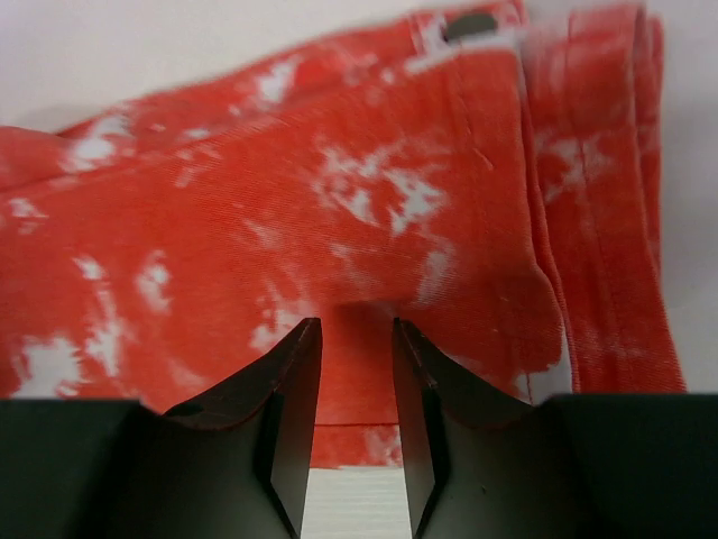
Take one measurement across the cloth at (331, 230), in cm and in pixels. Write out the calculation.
Real span ≈ 17.1 cm
Edges: (320, 40), (346, 464)
Span in the image = √((346 − 320)² + (464 − 40)²) = 425 px
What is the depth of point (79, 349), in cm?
23.9
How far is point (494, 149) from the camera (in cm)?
11.6
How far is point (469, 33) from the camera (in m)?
0.150
